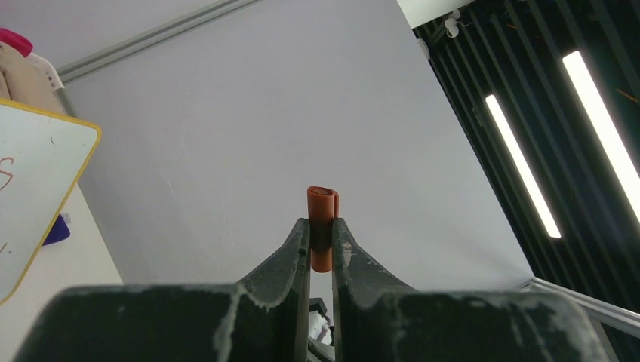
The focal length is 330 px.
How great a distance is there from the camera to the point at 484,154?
2778mm

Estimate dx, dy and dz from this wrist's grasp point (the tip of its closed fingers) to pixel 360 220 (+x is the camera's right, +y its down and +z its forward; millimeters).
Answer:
(95, 83, 710)

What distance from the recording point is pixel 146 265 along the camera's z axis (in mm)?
816

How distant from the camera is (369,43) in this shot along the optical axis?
88.8cm

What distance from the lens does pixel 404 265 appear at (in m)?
0.858

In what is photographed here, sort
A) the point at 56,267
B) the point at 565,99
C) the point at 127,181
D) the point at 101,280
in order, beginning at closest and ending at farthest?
the point at 56,267 → the point at 101,280 → the point at 127,181 → the point at 565,99

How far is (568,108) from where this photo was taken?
1.896m

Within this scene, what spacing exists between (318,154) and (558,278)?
2586 millimetres

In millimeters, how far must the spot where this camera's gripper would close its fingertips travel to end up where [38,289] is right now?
620

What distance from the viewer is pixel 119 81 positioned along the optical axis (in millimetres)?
831

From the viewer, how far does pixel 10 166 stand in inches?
13.54

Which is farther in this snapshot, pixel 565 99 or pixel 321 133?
pixel 565 99

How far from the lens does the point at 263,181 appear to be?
33.48 inches

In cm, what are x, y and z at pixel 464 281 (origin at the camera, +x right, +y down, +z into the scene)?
(37.1, 26.6, 86.3)

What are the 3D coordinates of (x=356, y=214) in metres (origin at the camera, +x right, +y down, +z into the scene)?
(0.083, 0.086, 0.859)

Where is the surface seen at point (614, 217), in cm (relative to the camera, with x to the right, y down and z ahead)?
(166.1, 20.4, 185.0)

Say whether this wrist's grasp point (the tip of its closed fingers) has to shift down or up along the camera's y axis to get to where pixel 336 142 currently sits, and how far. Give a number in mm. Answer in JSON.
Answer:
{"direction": "up", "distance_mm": 124}

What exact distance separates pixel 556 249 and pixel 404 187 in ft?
7.292

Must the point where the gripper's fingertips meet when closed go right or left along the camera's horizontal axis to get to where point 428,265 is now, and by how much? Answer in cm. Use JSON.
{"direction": "right", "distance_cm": 27.5}

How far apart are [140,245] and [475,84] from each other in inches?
100.58

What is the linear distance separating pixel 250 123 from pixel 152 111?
25.0 cm

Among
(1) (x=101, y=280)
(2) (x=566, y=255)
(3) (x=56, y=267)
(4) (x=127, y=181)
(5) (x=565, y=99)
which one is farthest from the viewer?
(2) (x=566, y=255)

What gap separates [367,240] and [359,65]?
469mm

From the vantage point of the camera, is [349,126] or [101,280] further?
[349,126]

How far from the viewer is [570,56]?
5.566ft

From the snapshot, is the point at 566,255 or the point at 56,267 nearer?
the point at 56,267

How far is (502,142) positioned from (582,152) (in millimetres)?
685
